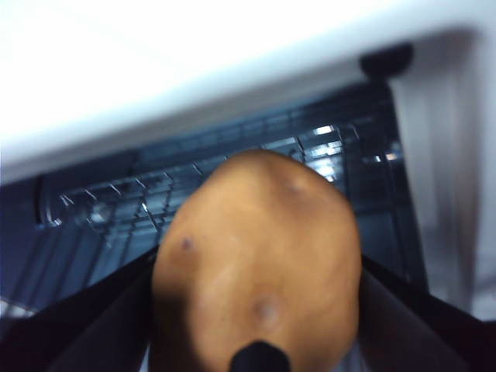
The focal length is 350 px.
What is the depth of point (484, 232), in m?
0.083
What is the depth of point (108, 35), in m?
0.073
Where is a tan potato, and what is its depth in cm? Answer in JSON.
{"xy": [257, 263], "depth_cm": 8.3}
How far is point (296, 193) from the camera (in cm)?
9.4
